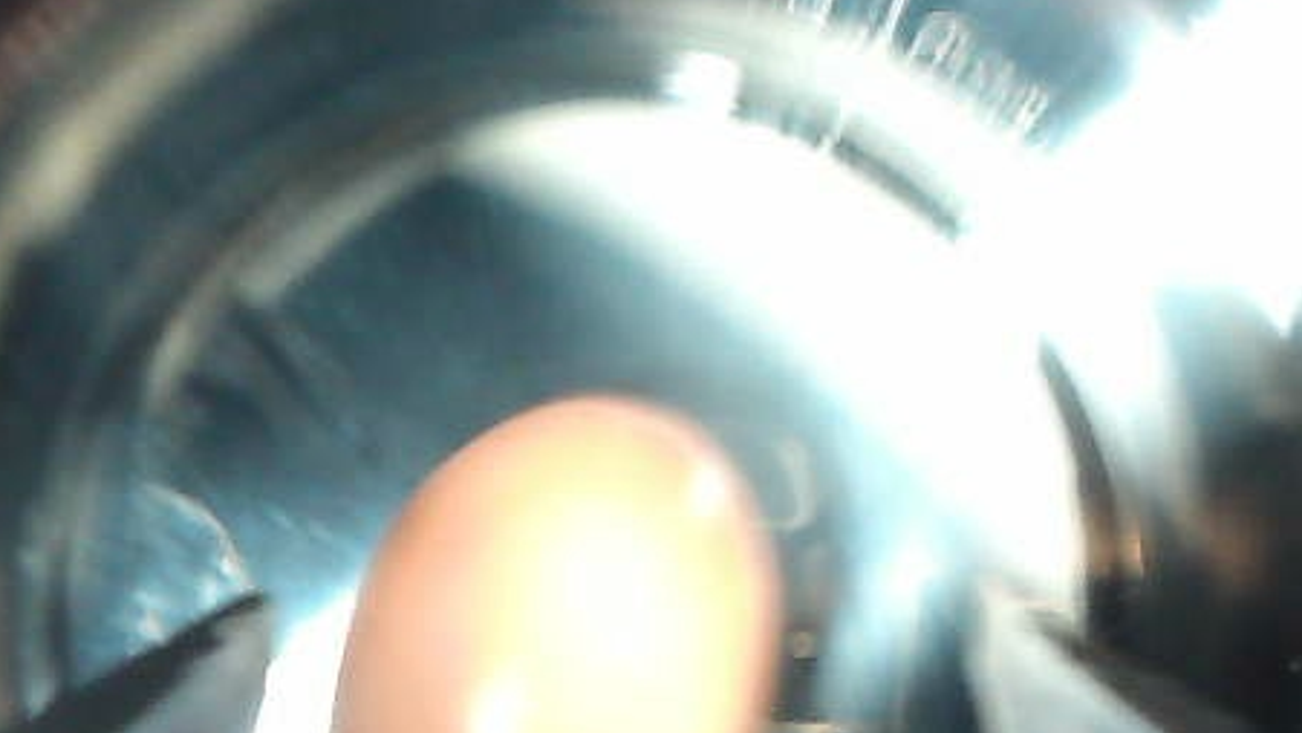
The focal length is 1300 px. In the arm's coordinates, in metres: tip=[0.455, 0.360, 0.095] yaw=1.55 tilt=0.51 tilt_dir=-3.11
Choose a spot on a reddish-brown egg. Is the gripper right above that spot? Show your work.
Reddish-brown egg: at (561, 682)
Where the gripper would land: (654, 625)
Offset right in the image: about -0.008 m
Offset up in the image: about -0.004 m
Image right, in the arm's axes = (cos(yaw), sin(yaw)) = (cos(1.55), sin(1.55)) = (0.021, 1.000)
Image up, in the arm's axes = (-sin(yaw), cos(yaw)) = (-1.000, 0.021)
Move = offset right * image right + offset up * image up = -0.008 * (0.021, 1.000) + (-0.004) * (-1.000, 0.021) = (0.004, -0.008) m
New position = tip + move = (0.455, 0.360) + (0.004, -0.008) = (0.459, 0.352) m
Length of the move = sqrt(0.004^2 + (-0.008)^2) = 0.009 m
Lined up (within 0.02 m)? 0.009 < 0.02, so yes
